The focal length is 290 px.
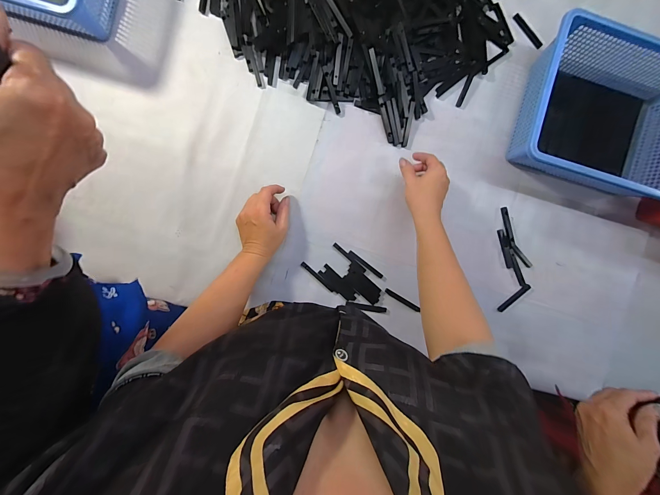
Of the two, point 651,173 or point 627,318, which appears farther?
point 627,318

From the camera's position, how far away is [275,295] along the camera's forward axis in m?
0.524

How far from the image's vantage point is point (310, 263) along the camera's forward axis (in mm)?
527

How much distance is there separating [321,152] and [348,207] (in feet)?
0.368

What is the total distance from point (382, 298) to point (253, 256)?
248 mm

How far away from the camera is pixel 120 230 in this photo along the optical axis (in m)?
0.500

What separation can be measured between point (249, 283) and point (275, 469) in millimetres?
296

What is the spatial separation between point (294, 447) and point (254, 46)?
585 mm

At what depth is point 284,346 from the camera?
0.278 metres

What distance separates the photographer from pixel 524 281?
1.853 feet

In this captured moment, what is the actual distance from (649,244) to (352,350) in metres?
0.719

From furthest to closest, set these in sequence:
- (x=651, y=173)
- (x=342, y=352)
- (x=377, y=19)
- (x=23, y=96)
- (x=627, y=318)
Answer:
(x=627, y=318)
(x=651, y=173)
(x=377, y=19)
(x=342, y=352)
(x=23, y=96)

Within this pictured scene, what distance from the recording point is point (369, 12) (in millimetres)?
485

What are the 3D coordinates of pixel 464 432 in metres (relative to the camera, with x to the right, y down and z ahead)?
(0.108, 0.149, 0.234)

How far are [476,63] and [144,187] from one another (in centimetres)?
63.9

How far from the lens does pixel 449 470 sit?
0.216 meters

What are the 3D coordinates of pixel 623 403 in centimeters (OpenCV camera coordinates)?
(33.8, 18.0, 33.5)

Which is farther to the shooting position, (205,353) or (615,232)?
(615,232)

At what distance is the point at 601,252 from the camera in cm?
58.7

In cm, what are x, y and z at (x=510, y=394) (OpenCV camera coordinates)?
(18.5, 15.1, 29.8)

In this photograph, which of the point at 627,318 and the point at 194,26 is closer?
the point at 194,26

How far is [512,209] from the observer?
1.853ft

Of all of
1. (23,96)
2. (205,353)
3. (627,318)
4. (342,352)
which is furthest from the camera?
(627,318)
